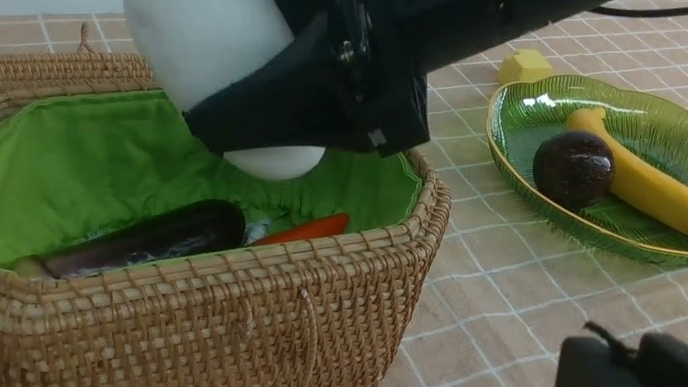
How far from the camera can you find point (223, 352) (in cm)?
36.3

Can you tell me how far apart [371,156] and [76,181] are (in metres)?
0.168

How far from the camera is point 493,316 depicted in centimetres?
55.1

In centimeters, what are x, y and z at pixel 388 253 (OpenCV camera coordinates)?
(2.1, 2.9, 37.7)

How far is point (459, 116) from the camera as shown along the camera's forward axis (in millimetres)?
761

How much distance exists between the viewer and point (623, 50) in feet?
3.242

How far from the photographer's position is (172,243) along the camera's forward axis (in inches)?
17.57

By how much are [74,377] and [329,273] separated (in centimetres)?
12.1

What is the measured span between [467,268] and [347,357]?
196 millimetres

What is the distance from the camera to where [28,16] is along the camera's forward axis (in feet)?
2.407

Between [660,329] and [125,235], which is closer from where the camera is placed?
[125,235]

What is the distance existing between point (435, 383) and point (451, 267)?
0.374 ft

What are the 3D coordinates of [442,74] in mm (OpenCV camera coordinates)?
(104, -126, 823)

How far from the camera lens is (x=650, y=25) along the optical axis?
107.4 cm

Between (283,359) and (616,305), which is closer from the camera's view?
(283,359)

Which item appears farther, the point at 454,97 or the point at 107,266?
the point at 454,97

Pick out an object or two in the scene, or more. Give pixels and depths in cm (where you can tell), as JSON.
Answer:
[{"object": "radish", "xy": [195, 22], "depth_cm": 31.9}, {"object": "orange carrot", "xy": [303, 229]}, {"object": "yellow cube", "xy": [525, 66], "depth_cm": 77.1}]

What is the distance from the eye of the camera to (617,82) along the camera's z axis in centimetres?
90.7
